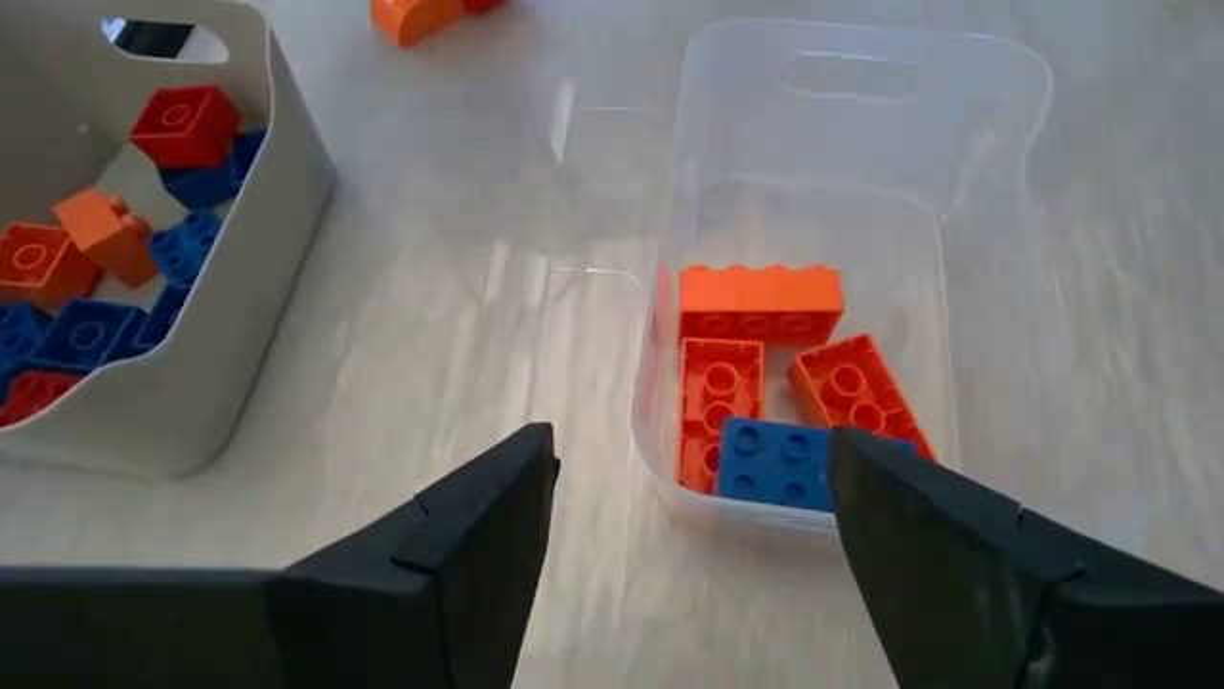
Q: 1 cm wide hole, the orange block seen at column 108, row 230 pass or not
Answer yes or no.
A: no
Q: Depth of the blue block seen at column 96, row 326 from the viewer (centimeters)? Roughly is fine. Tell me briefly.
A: The blue block seen at column 96, row 326 lies at roughly 26 cm from the camera.
